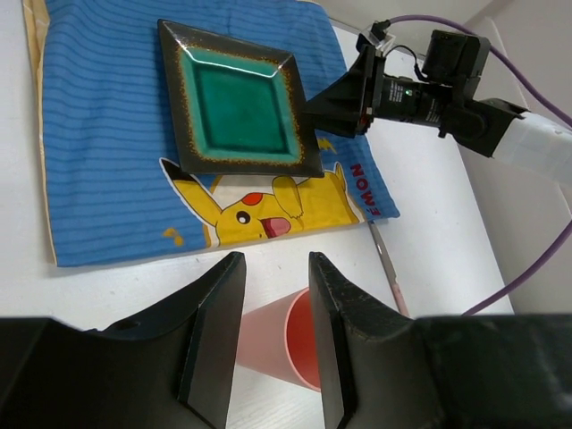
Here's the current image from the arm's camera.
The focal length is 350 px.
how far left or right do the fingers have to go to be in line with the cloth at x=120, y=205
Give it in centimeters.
Left 15.9 centimeters
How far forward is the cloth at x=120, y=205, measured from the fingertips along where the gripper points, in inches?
5.7 inches
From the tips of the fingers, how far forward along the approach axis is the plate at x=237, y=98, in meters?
0.338 meters
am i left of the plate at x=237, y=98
No
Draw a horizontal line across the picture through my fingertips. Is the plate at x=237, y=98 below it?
No
